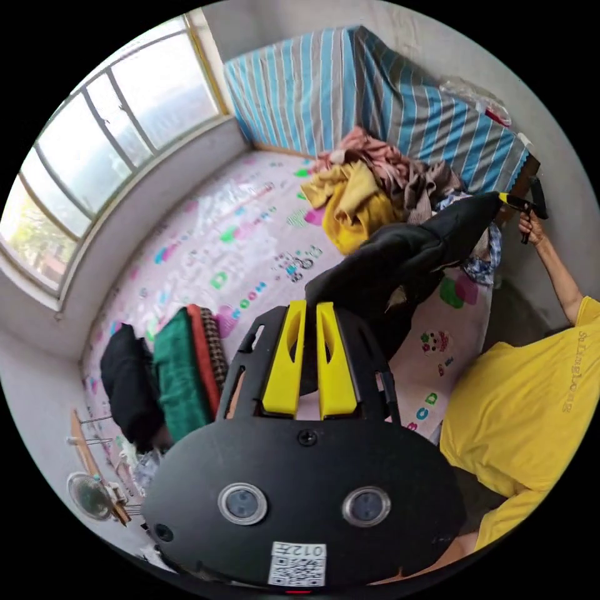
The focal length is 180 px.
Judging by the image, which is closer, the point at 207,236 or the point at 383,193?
the point at 383,193

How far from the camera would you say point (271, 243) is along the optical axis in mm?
805

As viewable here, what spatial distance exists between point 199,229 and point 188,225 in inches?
6.84

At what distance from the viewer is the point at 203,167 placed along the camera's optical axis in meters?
1.195

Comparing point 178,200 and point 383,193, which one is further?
point 178,200

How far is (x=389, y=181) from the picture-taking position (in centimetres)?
68.0

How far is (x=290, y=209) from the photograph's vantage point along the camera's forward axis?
2.889 feet

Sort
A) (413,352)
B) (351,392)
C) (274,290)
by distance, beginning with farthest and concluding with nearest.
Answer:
(274,290), (413,352), (351,392)

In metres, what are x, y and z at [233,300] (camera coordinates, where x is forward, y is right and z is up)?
(0.724, -0.303, 0.024)

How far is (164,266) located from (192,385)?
2.969ft

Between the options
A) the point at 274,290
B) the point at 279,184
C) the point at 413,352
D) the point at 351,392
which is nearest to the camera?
the point at 351,392

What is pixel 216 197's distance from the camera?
108.7 centimetres

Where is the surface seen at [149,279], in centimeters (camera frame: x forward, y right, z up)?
(92.2, -105.3, 17.9)

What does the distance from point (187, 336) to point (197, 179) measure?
5.283ft

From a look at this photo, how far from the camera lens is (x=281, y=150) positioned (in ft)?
3.914

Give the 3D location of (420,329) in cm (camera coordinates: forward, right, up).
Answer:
(54.7, 41.8, -8.5)

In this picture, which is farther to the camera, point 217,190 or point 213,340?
point 217,190

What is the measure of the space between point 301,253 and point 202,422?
2.391ft

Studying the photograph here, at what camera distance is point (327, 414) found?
0.061 m

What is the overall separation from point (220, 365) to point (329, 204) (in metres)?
0.815

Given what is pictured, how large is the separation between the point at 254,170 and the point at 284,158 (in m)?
0.273

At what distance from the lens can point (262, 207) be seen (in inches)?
36.50

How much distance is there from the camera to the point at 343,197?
0.626m
